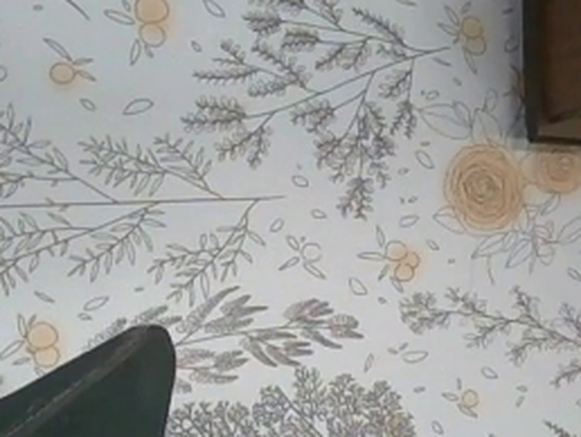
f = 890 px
pixel <383, 39> depth (from camera): 38.0 centimeters
depth of pixel <257, 55>: 36.5 centimeters
pixel <456, 82> depth from viewpoint: 38.7 centimeters
depth of pixel <217, 255>: 35.3 centimeters
pixel <145, 273> depth (from camera): 34.6 centimeters
